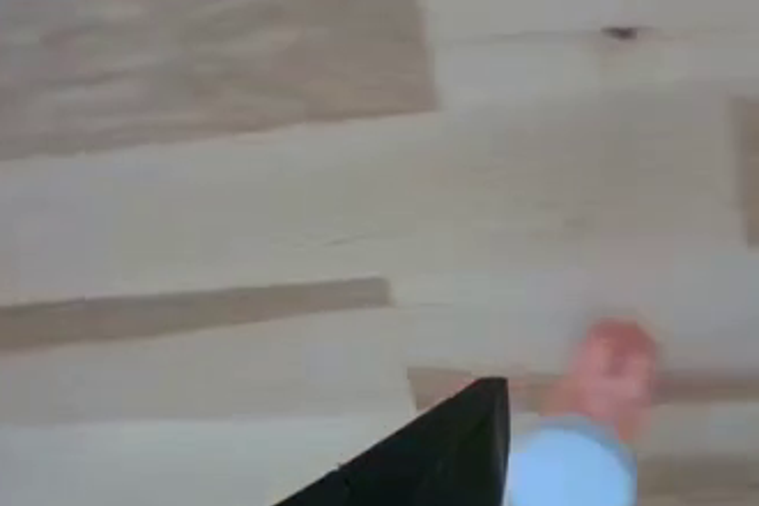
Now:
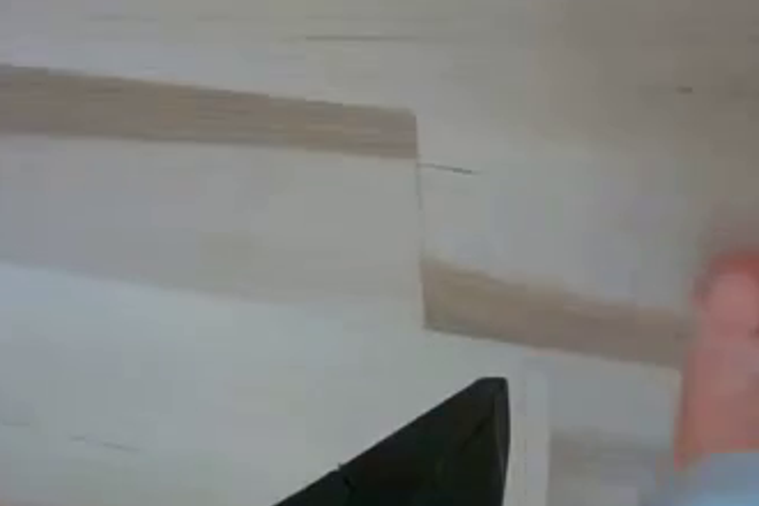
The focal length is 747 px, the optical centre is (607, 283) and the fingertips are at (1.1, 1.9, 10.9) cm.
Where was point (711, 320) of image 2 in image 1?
[584, 371]
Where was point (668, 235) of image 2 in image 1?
[553, 320]
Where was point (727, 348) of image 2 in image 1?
[593, 387]
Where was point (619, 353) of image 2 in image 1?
[544, 406]
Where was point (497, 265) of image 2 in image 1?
[456, 361]
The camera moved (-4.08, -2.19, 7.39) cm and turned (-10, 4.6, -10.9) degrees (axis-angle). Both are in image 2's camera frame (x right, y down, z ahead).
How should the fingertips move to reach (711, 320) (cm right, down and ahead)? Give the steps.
Same point in image 1: (584, 371)
Lens distortion: small
Without the rotation = (584, 371) rotated by (10, -4.6, 10.9) degrees = (520, 229)
Shift in x = 520 − 711 = -191 px
Pixels from centre = 520 − 607 = -87 px
Depth = (focal length × move right − pixels from centre × move ahead) / shift = (747 × (-4.08) − (-87) × 7.39) / (-191) = (-3047.76 − (-642.93)) / (-191) = -2404.83 / (-191) = 12.6 cm
Right of the camera = (x − centre x) × depth / focal length = (711 − 607) × 12.6 / 747 = 1.8 cm
Down from the camera = (y − centre y) × depth / focal length = (320 − 283) × 12.6 / 747 = 0.6 cm
Offset = (right, down, depth) − fingertips = (1.8, 0.6, 12.6) − (1.1, 1.9, 10.9) = (0.7, -1.3, 1.7) cm
Would closing now pinch that exact spot? no
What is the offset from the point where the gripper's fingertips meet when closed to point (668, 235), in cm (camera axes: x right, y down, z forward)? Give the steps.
Same point in image 1: (553, 320)
Lens distortion: small
Without the rotation = (553, 320) rotated by (10, -4.6, 10.9) degrees = (498, 173)
Shift in x = 498 − 668 = -170 px
Pixels from centre = 498 − 607 = -109 px
Depth = (focal length × move right − pixels from centre × move ahead) / shift = (747 × (-4.08) − (-109) × 7.39) / (-170) = (-3047.76 − (-805.51)) / (-170) = -2242.25 / (-170) = 13.2 cm
Right of the camera = (x − centre x) × depth / focal length = (668 − 607) × 13.2 / 747 = 1.1 cm
Down from the camera = (y − centre y) × depth / focal length = (235 − 283) × 13.2 / 747 = -0.8 cm
Offset = (right, down, depth) − fingertips = (1.1, -0.8, 13.2) − (1.1, 1.9, 10.9) = (0.0, -2.7, 2.3) cm
Would closing now pinch that exact spot? no
